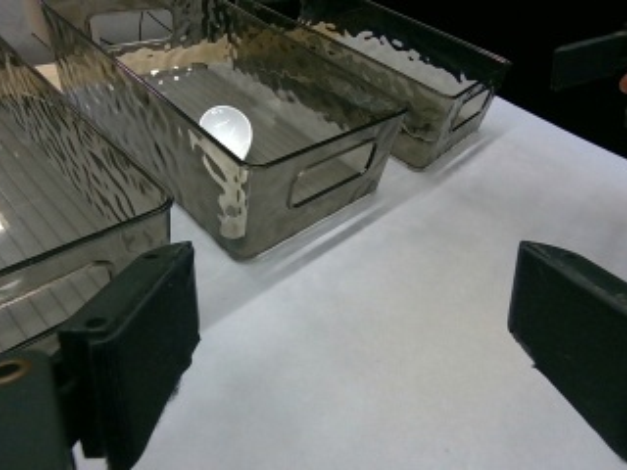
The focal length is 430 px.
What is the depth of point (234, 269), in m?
0.27
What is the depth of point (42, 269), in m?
0.16
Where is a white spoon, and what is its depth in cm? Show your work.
Pixel: (224, 122)
Edge pixels: (210, 110), (249, 142)
Apparent span = √((249 - 210)² + (142 - 110)²) = 50 px
Real span ≈ 4.3 cm
Depth = focal length × real span / apparent span = 430 × 4.3 / 50 = 37.0 cm
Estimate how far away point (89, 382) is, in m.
0.06
